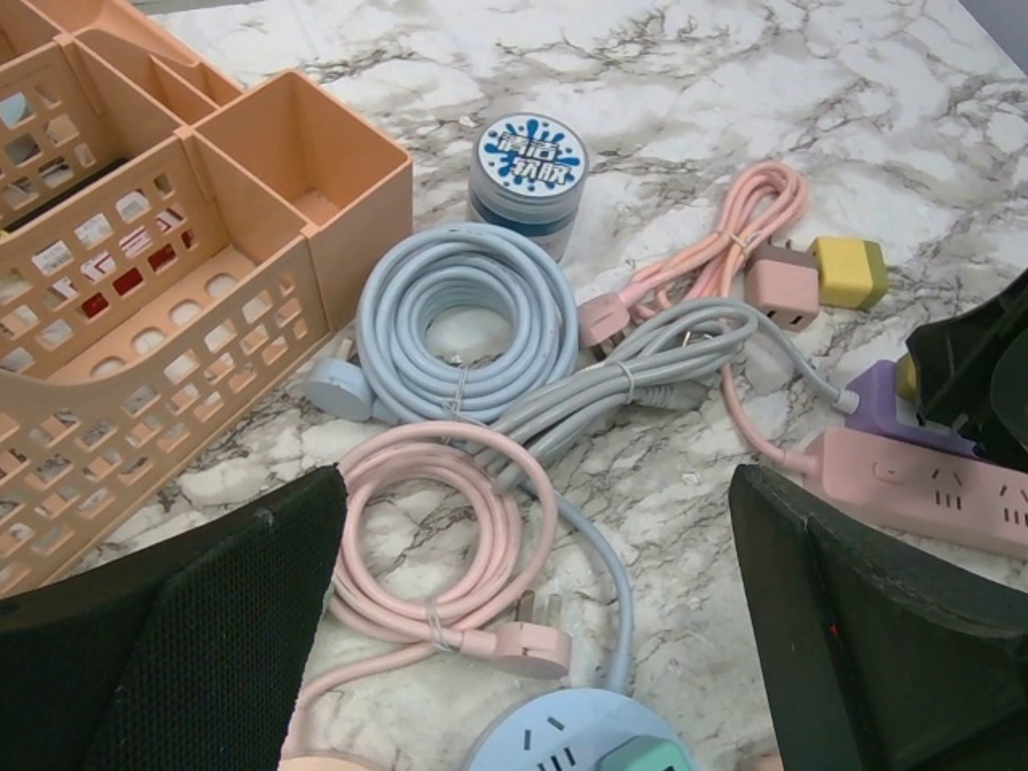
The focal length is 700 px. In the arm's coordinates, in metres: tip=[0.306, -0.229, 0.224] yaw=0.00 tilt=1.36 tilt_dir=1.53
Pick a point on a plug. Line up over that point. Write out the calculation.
Plug: at (852, 264)
Going straight down, the gripper lands at: (476, 625)
Error right in the picture: about 0.226 m
Error up in the picture: about 0.226 m
Picture right, in the arm's axes = (cos(yaw), sin(yaw)) = (cos(0.00), sin(0.00)) = (1.000, 0.000)
Picture up, in the arm's axes = (-sin(yaw), cos(yaw)) = (0.000, 1.000)
Move = error right * picture right + error up * picture up = 0.226 * (1.000, 0.000) + 0.226 * (0.000, 1.000) = (0.226, 0.226) m
Goal = tip + move = (0.306, -0.229) + (0.226, 0.226) = (0.532, -0.003) m
Distance to move = sqrt(0.226^2 + 0.226^2) = 0.320 m
Lined up before the move (within 0.02 m)? 0.320 >= 0.02, so no
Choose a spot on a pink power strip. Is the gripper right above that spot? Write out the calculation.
Pink power strip: at (908, 489)
Going straight down, the gripper lands at: (476, 625)
Error right in the picture: about 0.231 m
Error up in the picture: about 0.076 m
Picture right, in the arm's axes = (cos(yaw), sin(yaw)) = (cos(0.00), sin(0.00)) = (1.000, 0.000)
Picture up, in the arm's axes = (-sin(yaw), cos(yaw)) = (0.000, 1.000)
Move = error right * picture right + error up * picture up = 0.231 * (1.000, 0.000) + 0.076 * (0.000, 1.000) = (0.231, 0.076) m
Goal = tip + move = (0.306, -0.229) + (0.231, 0.076) = (0.537, -0.153) m
Distance to move = sqrt(0.231^2 + 0.076^2) = 0.243 m
Lined up (within 0.02 m)? 0.243 >= 0.02, so no
